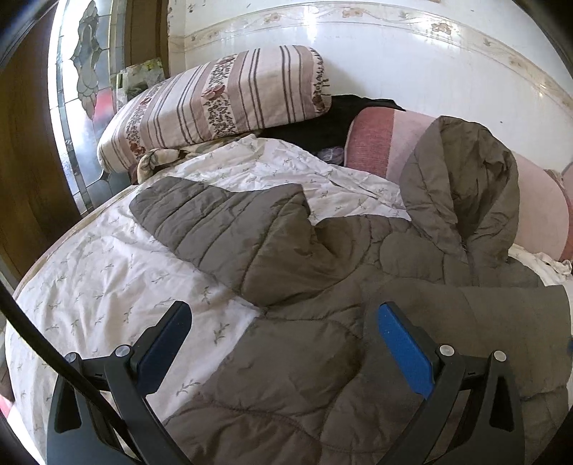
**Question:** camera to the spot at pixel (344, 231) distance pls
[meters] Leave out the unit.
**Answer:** 0.307

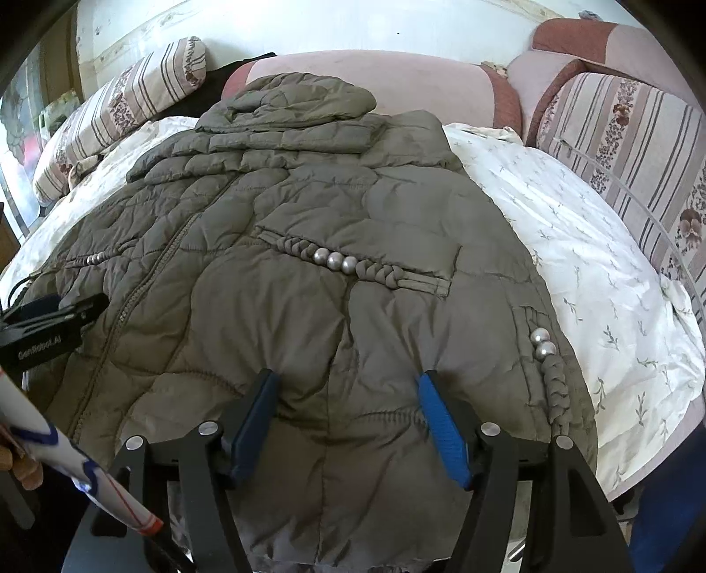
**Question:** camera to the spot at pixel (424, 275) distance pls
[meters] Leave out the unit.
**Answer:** 0.149

